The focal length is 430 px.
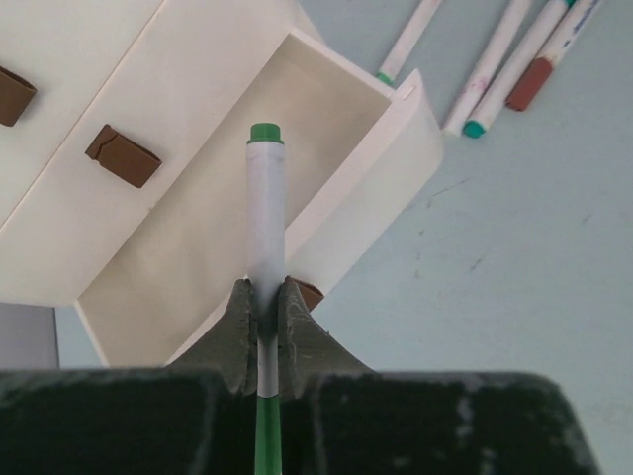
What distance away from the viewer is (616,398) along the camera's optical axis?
220mm

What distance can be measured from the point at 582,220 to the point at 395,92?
12.4 centimetres

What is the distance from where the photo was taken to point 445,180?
0.28 metres

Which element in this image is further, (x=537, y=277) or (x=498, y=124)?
(x=498, y=124)

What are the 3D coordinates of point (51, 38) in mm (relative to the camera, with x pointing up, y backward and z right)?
(86, -173, -114)

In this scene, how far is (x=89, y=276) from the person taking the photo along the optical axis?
27.8 centimetres

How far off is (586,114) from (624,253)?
0.08 meters

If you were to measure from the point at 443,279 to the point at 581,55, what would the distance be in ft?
0.51

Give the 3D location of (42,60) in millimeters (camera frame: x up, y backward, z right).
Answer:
(78, -176, -121)

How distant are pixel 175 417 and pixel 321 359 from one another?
5.2 cm

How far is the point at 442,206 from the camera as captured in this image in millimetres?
276

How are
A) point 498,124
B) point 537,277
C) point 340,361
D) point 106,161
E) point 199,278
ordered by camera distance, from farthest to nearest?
point 199,278
point 498,124
point 537,277
point 106,161
point 340,361

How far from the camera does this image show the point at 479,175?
271mm

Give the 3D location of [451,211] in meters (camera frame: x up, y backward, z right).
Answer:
(0.016, -0.273, 0.083)

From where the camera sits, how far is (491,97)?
270 millimetres

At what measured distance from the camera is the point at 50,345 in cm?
41.9

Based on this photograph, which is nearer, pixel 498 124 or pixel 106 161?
pixel 106 161

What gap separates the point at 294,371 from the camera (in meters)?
0.07

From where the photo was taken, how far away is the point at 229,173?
0.34 metres

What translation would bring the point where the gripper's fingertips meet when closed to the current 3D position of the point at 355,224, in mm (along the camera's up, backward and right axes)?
(26, -103, 37)

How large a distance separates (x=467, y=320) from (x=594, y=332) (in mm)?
61

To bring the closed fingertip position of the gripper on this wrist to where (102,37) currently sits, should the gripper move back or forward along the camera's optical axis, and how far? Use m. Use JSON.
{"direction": "forward", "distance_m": 0.038}

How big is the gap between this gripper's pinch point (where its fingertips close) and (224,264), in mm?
188

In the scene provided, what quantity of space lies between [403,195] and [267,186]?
0.16m

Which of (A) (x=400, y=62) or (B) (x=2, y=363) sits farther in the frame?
(B) (x=2, y=363)

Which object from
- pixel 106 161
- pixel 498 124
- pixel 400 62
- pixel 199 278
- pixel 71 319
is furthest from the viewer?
pixel 71 319

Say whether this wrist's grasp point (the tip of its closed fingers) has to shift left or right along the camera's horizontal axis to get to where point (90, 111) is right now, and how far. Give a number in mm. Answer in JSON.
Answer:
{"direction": "left", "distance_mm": 99}
